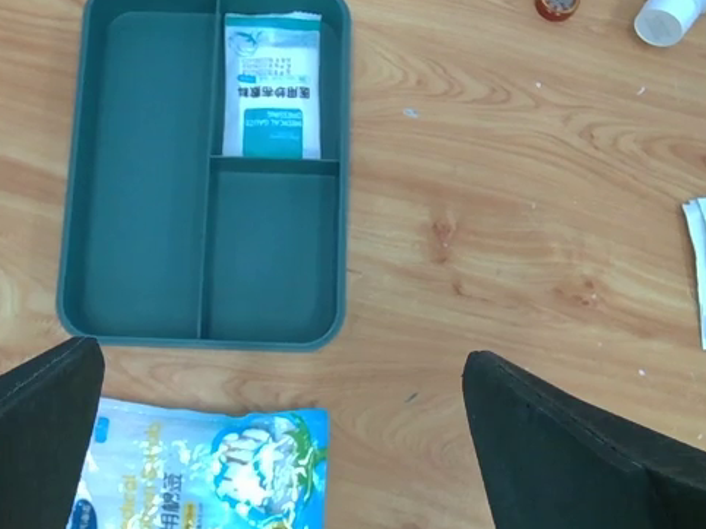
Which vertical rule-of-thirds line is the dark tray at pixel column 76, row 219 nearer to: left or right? left
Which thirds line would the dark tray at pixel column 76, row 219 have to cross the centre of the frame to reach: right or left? right
